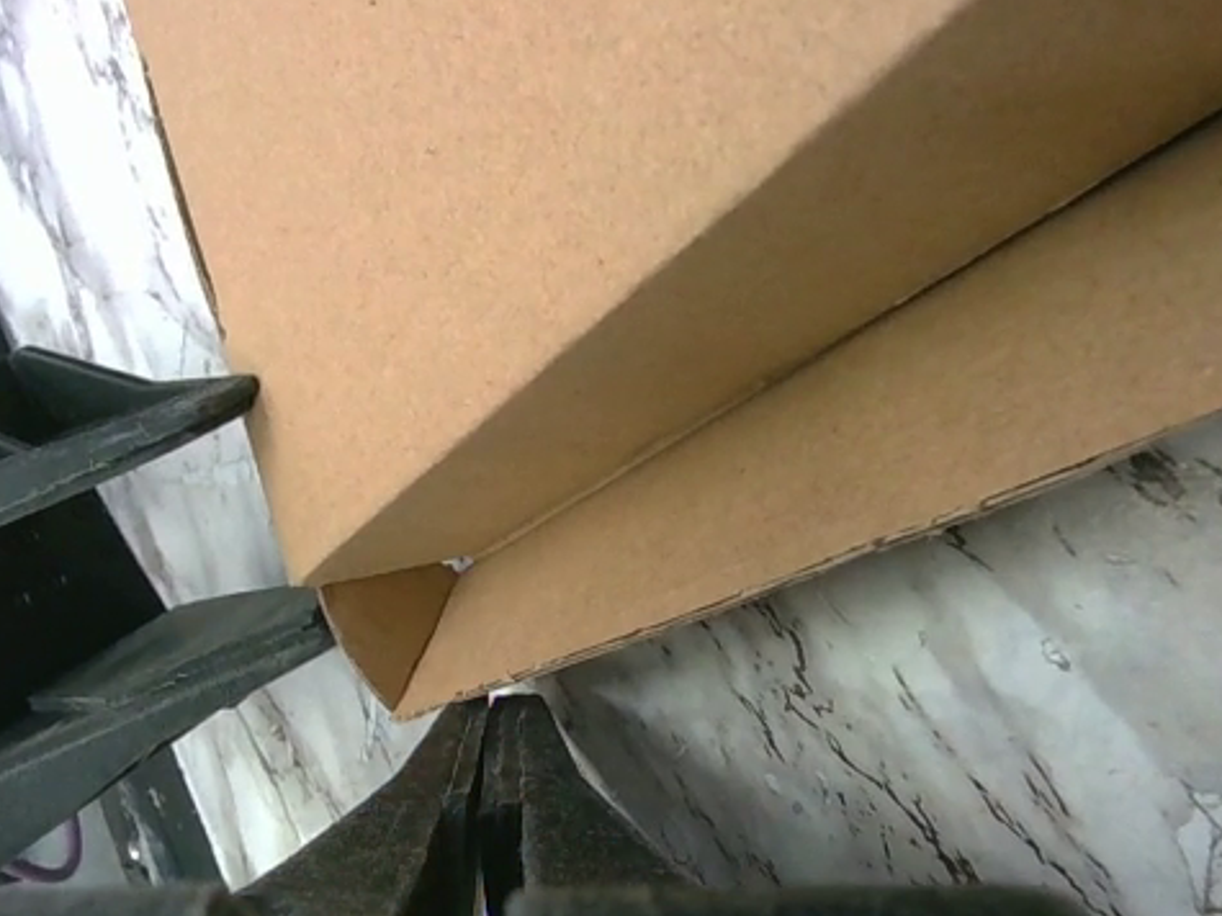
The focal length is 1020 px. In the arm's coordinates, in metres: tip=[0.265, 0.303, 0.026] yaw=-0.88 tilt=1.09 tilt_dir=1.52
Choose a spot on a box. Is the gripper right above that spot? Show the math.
Box: at (502, 274)
Going straight down, the gripper lands at: (554, 689)
Offset right in the image ≈ 0.038 m (as if seen from straight overhead; perspective puts the point's pixel left of the landing spot)
Offset up in the image ≈ 0.058 m
Image right, in the arm's axes = (cos(yaw), sin(yaw)) = (cos(-0.88), sin(-0.88)) = (0.637, -0.771)
Image up, in the arm's axes = (-sin(yaw), cos(yaw)) = (0.771, 0.637)
Move = offset right × image right + offset up × image up = 0.038 × (0.637, -0.771) + 0.058 × (0.771, 0.637) = (0.069, 0.008) m
Target = tip + move = (0.265, 0.303) + (0.069, 0.008) = (0.334, 0.311) m
Length of the move = √(0.069² + 0.008²) = 0.069 m
Lined up (within 0.02 m)? 0.069 ≥ 0.02, so no
